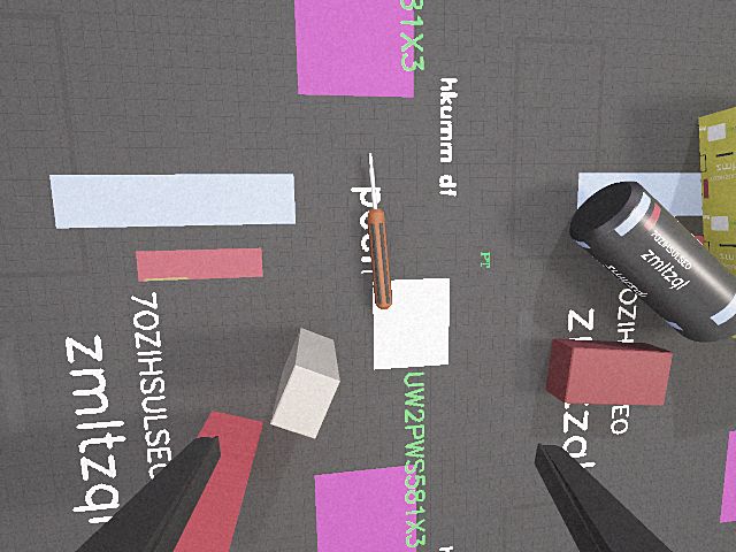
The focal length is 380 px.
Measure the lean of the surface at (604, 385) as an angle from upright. Approx. 90°.
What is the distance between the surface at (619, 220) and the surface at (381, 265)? Approx. 15.7 cm.
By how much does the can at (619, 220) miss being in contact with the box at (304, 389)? Approx. 18.9 cm.
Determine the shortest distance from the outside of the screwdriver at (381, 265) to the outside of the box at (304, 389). Approx. 4.0 cm.
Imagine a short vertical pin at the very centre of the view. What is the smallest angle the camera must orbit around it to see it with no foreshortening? Approx. 79°.
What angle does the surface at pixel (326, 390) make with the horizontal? Approx. 0°.
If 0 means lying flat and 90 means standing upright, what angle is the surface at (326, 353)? Approx. 90°.
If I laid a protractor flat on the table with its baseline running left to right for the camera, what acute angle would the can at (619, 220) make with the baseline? Approx. 38°.
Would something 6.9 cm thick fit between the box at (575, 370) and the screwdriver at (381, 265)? Yep.
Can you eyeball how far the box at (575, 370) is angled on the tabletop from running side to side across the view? Approx. 5°.
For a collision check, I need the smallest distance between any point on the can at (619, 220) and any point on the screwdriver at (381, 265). Approx. 13.6 cm.
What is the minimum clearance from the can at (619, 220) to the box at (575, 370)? Approx. 1.6 cm.
